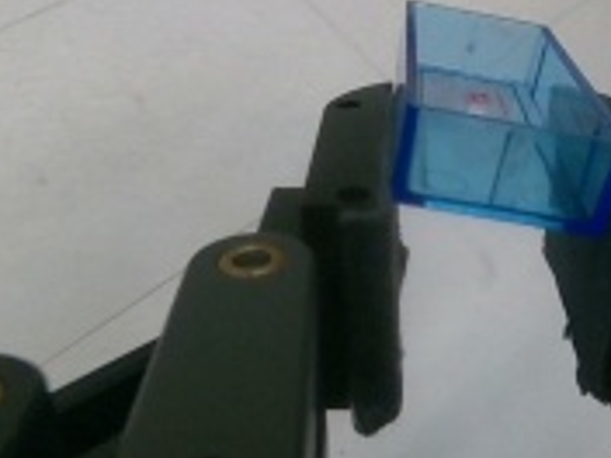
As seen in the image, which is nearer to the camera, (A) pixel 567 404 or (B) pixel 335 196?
(B) pixel 335 196

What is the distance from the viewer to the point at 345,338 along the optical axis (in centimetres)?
8.7

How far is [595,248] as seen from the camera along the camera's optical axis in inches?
3.59

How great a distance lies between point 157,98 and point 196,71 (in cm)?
1.4

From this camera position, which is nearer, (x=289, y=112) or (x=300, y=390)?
(x=300, y=390)

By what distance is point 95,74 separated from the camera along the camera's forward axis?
0.725 feet

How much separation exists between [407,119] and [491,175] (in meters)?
0.012

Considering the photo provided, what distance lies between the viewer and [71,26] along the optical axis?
228mm

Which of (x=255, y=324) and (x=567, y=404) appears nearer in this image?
(x=255, y=324)

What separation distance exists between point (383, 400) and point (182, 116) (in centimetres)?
14.2

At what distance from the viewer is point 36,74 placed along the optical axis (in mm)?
220

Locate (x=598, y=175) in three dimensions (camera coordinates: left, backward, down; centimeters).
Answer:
(-3.4, -8.5, -0.6)

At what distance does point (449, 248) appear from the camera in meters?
0.198

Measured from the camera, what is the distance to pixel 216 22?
231mm

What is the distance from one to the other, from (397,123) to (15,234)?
13.4 centimetres

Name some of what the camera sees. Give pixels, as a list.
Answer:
- clear blue cap [505, 126]

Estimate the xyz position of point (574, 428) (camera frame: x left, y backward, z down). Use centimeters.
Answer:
(-6.5, -17.6, 4.9)

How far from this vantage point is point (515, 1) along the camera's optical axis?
0.781 ft
